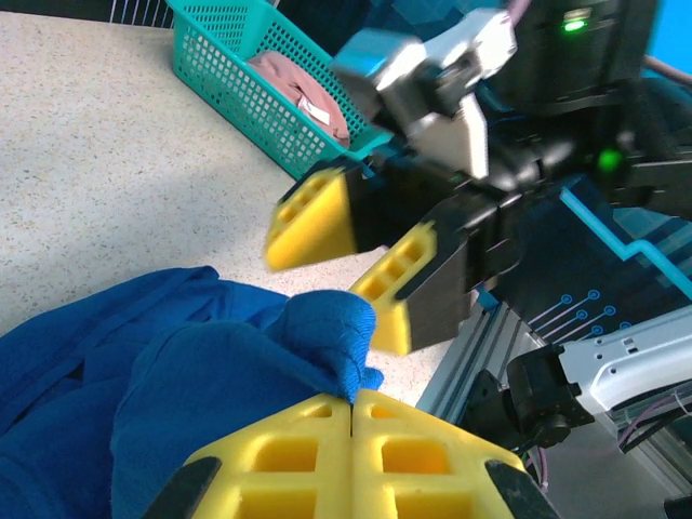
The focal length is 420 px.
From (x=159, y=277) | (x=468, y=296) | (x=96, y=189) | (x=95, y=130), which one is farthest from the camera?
(x=95, y=130)

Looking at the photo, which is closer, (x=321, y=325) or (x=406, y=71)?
(x=321, y=325)

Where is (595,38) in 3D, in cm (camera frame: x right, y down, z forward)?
(11.8, -10.5, 19.7)

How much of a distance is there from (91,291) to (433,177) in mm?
320

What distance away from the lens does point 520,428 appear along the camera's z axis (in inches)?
17.88

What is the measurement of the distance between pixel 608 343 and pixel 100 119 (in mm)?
616

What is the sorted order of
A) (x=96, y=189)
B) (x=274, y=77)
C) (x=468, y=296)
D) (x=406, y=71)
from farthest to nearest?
(x=274, y=77)
(x=96, y=189)
(x=468, y=296)
(x=406, y=71)

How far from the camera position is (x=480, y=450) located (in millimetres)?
66

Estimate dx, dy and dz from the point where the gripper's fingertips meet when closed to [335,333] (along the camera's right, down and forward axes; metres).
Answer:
(-0.004, -0.017, 0.005)

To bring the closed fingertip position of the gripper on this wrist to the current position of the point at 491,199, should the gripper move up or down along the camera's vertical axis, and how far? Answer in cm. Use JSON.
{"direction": "up", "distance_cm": 6.1}

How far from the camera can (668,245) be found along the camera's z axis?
0.622 m

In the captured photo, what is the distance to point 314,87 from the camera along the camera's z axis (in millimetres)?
736

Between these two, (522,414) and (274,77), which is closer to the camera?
(522,414)

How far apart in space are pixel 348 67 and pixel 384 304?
0.101 meters

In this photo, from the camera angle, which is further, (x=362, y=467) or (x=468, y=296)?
(x=468, y=296)

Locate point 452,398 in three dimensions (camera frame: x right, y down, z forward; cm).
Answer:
(13.9, 18.2, 54.7)

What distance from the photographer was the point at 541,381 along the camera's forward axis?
1.446ft

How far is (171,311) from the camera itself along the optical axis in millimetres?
372

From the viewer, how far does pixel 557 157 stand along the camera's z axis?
0.237m

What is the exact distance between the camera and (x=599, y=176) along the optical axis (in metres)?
0.245

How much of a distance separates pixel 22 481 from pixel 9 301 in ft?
0.523

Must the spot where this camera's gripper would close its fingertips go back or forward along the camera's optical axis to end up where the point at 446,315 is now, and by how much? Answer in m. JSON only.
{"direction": "forward", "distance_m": 0.097}

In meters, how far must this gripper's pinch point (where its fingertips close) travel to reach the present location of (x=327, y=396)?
0.011

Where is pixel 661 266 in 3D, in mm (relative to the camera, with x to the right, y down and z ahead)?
(481, 12, 636)

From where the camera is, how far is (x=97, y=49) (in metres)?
0.574

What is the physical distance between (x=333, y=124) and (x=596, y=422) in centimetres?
68.1

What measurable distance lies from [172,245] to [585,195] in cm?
60.4
